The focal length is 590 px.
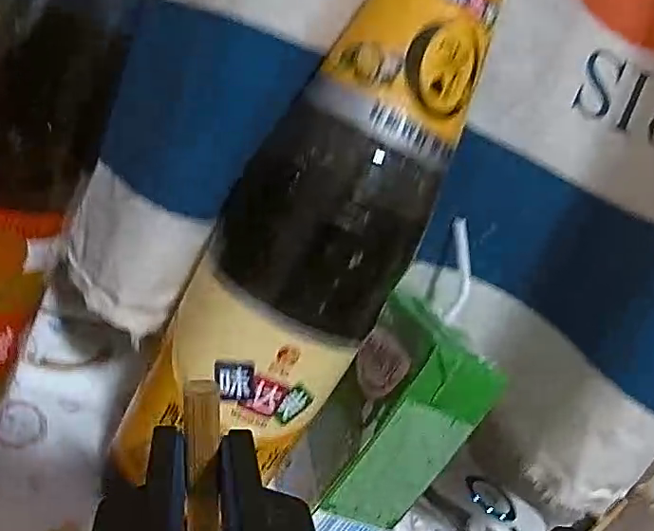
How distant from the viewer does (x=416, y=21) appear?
0.510 feet

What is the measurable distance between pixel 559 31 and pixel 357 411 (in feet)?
0.611

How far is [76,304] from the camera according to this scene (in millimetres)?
237

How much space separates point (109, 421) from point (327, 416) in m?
0.096

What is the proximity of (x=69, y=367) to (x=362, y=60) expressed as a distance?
0.182 meters

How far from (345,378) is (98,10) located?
0.183m

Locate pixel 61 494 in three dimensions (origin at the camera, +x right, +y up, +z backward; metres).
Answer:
(-0.093, -0.083, -0.182)

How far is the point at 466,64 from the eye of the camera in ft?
0.532

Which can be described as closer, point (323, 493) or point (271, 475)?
point (271, 475)

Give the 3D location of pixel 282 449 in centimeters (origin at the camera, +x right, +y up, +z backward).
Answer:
(-1.4, -6.1, -18.8)

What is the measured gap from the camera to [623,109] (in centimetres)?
25.1

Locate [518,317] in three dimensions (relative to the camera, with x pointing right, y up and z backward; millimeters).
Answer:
(97, -24, -282)

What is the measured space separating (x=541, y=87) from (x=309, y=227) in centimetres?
14.6

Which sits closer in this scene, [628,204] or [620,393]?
[620,393]

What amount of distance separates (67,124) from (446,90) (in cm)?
10.4

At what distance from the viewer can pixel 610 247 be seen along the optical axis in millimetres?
241

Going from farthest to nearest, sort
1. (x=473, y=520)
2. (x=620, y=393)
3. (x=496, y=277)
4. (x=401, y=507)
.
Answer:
(x=473, y=520) → (x=496, y=277) → (x=401, y=507) → (x=620, y=393)

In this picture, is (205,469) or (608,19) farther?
(608,19)

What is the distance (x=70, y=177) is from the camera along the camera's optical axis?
141mm

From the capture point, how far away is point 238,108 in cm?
17.1

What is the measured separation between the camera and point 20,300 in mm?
142

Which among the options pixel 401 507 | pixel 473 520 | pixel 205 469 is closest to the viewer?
pixel 205 469

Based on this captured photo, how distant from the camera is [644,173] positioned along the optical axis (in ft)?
0.765
